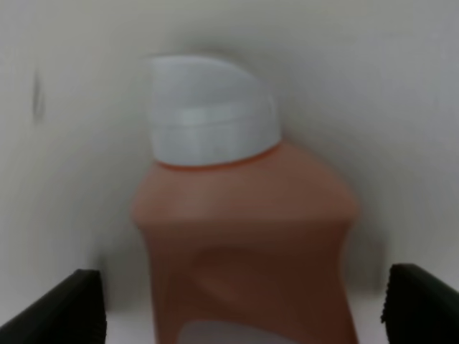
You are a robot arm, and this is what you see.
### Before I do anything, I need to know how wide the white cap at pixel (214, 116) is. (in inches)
I'd estimate 1.3 in.

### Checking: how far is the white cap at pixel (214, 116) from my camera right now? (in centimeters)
Somewhere near 10.6 cm.

